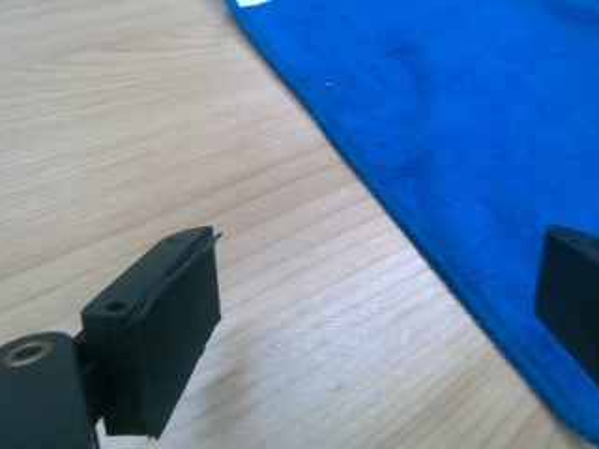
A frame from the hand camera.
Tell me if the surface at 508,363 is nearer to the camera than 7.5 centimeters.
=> no
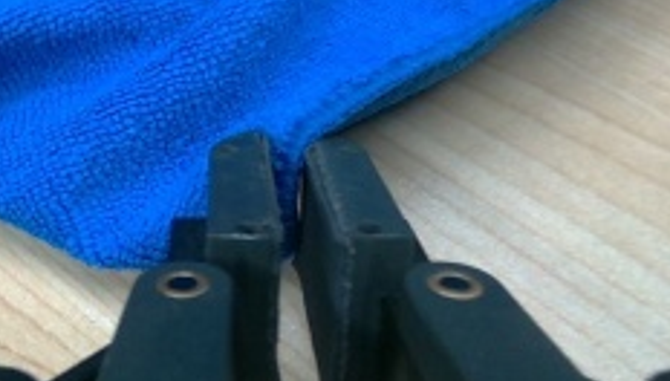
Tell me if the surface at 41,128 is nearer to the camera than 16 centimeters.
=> yes
